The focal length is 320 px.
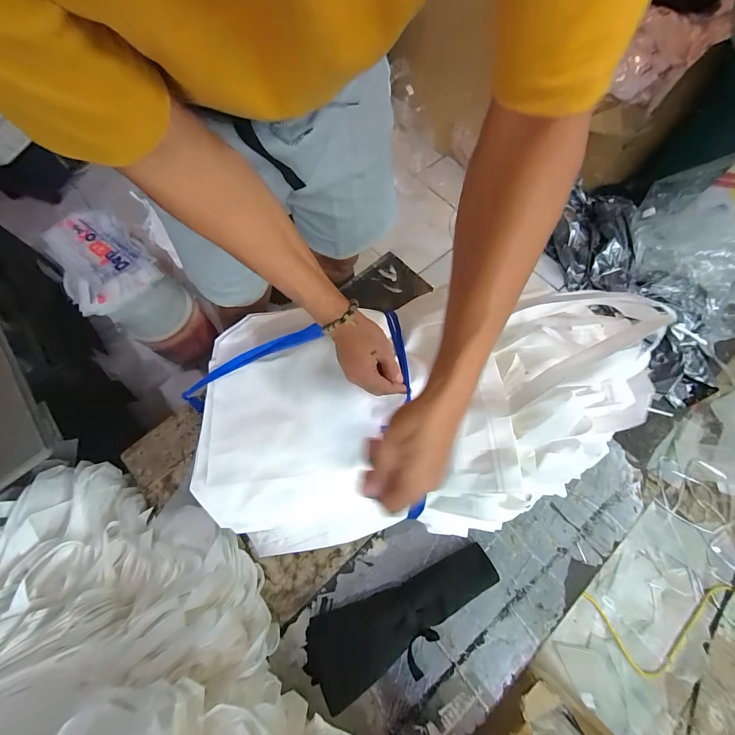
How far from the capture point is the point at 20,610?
0.426 m

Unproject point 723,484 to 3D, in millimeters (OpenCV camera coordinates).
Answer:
(1127, 370, 1024)

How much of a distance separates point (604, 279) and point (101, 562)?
4.959 ft

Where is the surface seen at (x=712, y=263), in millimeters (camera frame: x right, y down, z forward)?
(1060, -319, 995)

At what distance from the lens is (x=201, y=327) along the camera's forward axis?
1090 millimetres

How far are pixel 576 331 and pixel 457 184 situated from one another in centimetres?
115.3

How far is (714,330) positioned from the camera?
1105mm

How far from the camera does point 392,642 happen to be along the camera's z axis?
1.646ft

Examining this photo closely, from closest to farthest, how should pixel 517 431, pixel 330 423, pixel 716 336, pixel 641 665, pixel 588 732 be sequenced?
pixel 517 431, pixel 330 423, pixel 588 732, pixel 641 665, pixel 716 336

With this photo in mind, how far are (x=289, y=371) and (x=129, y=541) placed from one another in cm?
39.4

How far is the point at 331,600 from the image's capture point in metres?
0.563

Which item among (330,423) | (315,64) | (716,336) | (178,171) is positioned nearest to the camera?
(315,64)

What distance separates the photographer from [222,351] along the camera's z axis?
52.5 cm

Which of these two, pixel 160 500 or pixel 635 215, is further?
pixel 635 215

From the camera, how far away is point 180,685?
0.366 m

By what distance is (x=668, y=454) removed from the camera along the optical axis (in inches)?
41.93

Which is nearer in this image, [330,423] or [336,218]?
[330,423]

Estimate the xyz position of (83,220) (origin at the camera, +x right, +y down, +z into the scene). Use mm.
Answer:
(-738, -382, 842)

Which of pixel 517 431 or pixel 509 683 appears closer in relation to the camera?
pixel 517 431

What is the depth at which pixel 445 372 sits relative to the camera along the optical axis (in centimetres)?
27.1

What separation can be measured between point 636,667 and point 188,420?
1.293 meters

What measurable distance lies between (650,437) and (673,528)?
0.284m

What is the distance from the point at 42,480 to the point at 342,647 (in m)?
0.559
